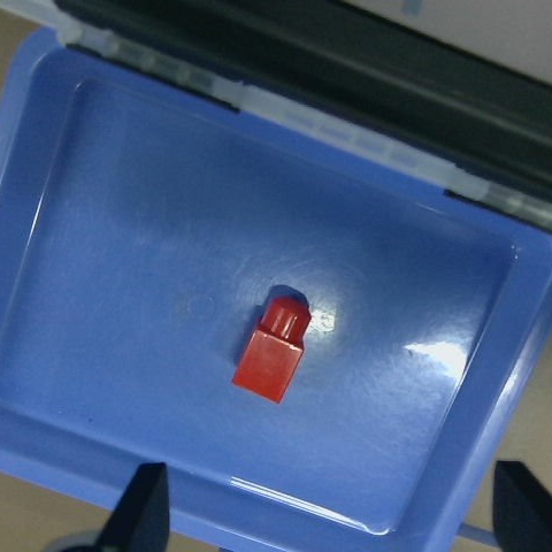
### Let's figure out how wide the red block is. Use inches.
1.2 in

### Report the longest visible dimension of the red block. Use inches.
2.4 in

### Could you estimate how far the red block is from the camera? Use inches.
12.3 in

